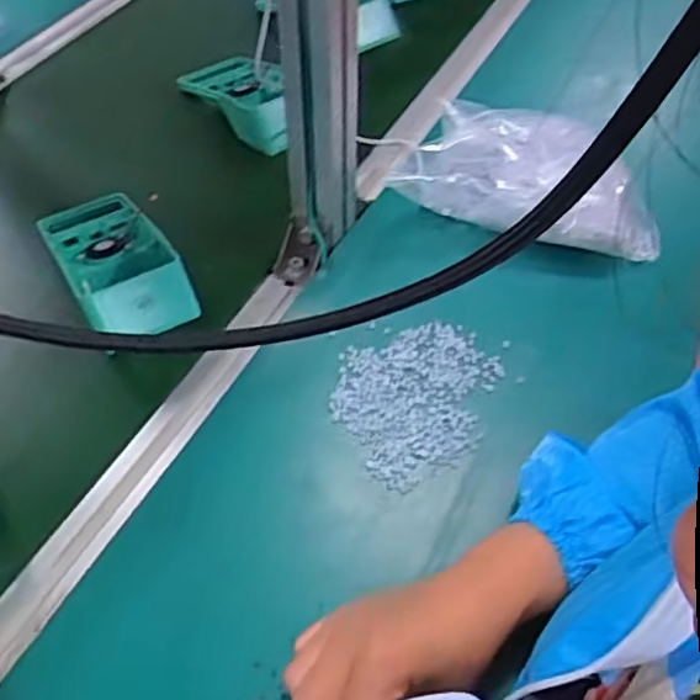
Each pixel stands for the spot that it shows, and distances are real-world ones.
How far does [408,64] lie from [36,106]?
40.9 cm

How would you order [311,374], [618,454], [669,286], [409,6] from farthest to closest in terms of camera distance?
1. [409,6]
2. [669,286]
3. [311,374]
4. [618,454]

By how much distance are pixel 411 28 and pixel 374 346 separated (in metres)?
0.461

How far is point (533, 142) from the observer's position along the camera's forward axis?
2.141ft

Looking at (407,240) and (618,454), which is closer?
(618,454)

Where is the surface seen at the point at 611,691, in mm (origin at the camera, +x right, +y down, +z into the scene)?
(105, 137, 299)

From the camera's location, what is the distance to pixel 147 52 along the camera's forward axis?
42.29 inches

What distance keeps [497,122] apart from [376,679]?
476mm

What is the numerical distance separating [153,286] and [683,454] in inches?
14.96

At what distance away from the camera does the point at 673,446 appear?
452mm

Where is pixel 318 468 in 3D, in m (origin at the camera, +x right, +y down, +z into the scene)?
(-0.021, 0.081, 0.505)

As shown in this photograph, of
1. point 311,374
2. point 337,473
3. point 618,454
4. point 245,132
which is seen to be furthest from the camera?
point 245,132

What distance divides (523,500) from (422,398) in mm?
118

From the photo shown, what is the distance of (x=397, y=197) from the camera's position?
65.1 centimetres

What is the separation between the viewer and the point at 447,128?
65.2 cm

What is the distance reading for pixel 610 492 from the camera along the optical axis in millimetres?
423

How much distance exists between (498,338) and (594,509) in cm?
19.1

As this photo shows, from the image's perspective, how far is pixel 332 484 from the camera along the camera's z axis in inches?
19.64

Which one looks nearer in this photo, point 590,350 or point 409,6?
point 590,350

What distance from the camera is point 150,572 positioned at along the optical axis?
1.485 feet

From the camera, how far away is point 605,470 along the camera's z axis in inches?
17.24

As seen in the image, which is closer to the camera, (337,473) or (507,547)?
(507,547)

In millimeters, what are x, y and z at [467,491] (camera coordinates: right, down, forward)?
(79, 95, 500)
